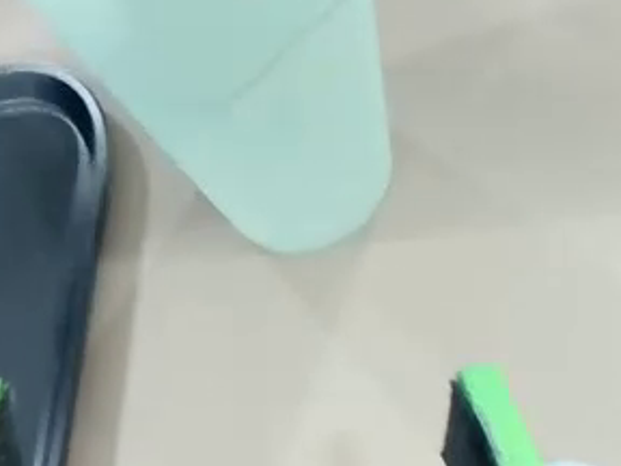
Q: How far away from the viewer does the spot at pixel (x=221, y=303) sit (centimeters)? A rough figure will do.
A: Maybe 27 centimeters.
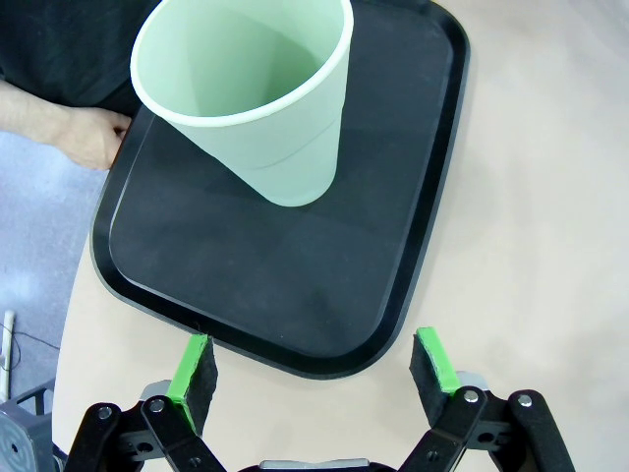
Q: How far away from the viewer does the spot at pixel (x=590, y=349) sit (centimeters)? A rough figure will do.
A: Maybe 22 centimeters.
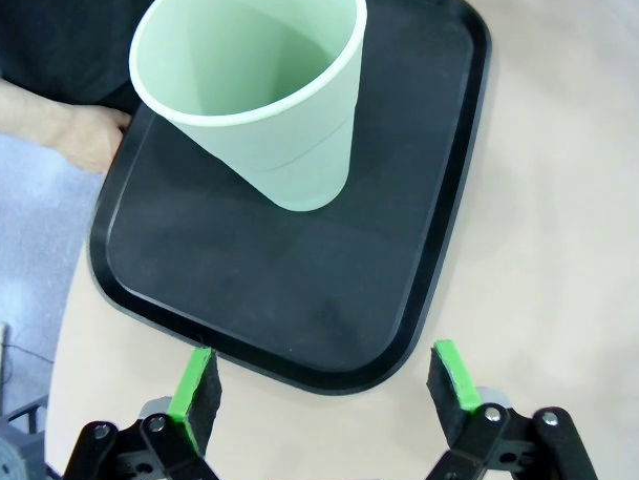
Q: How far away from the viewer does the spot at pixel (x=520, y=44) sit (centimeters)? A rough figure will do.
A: Maybe 27 centimeters.
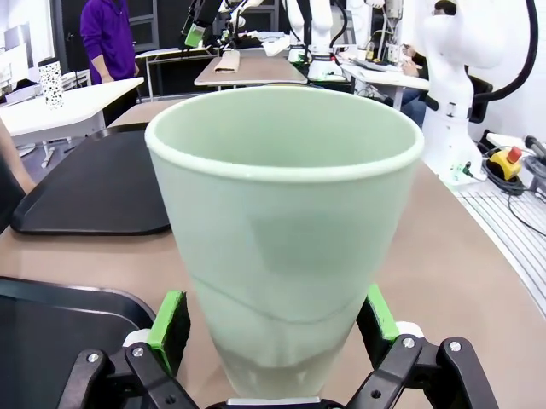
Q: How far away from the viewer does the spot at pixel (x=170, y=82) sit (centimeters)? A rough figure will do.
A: Maybe 388 centimeters.
